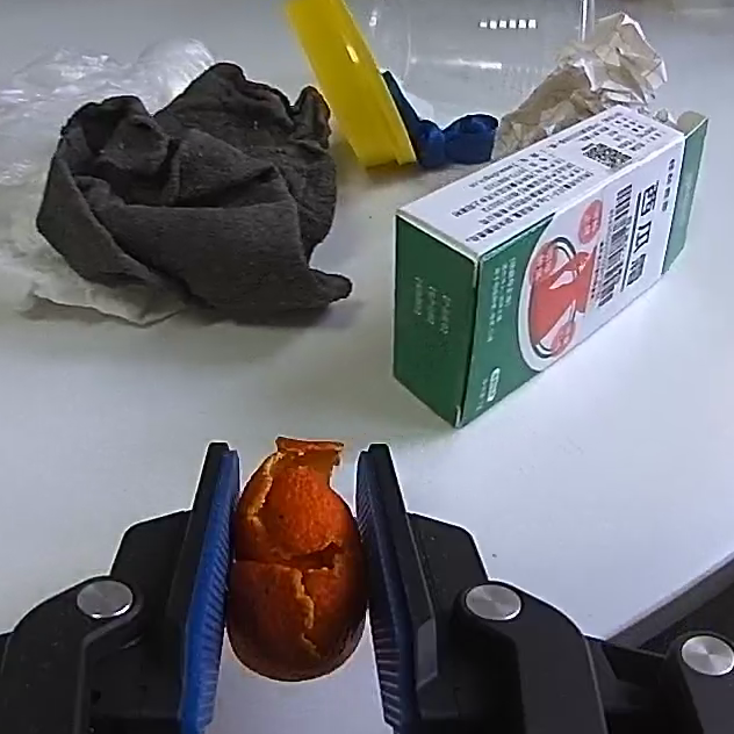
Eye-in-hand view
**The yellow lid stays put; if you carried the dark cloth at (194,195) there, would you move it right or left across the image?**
right

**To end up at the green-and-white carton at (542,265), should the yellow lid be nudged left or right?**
right

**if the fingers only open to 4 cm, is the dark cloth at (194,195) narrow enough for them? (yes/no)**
no

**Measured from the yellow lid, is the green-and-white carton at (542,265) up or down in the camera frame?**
down

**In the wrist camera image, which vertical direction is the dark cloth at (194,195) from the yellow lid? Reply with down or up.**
down

